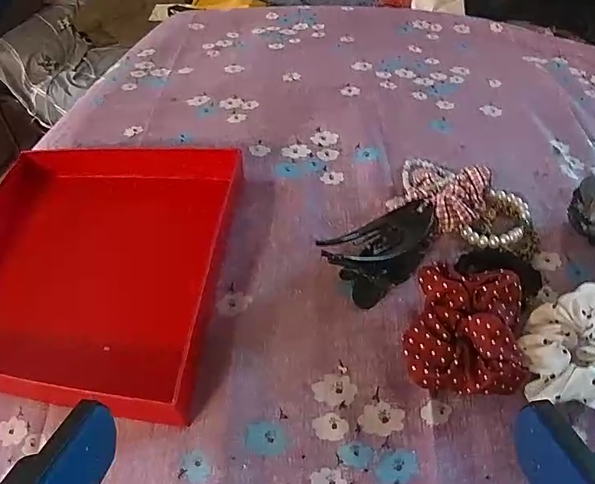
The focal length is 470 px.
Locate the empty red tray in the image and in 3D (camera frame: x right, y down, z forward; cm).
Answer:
[74, 359], at (-15.7, 8.0, 29.7)

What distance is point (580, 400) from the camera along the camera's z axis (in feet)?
0.776

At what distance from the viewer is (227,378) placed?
28.9cm

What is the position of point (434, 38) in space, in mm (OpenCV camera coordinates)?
(200, -303, 633)

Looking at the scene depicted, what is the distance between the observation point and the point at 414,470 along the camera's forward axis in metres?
0.242

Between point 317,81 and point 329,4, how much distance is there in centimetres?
116.3

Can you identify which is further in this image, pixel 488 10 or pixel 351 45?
pixel 488 10

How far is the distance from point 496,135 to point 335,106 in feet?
0.579

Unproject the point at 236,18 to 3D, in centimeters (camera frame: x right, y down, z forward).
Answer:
(-10.2, -36.7, 71.2)

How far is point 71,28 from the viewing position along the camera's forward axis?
1.562 meters

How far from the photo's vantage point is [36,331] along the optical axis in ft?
1.024

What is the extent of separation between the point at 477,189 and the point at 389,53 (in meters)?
0.329

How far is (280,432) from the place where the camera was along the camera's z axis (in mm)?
264

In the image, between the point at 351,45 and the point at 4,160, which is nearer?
the point at 351,45

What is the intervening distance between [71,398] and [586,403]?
0.318 meters

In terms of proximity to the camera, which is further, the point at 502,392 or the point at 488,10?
the point at 488,10

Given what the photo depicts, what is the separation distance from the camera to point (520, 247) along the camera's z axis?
34.5 centimetres

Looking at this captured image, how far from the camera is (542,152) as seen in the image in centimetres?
44.0
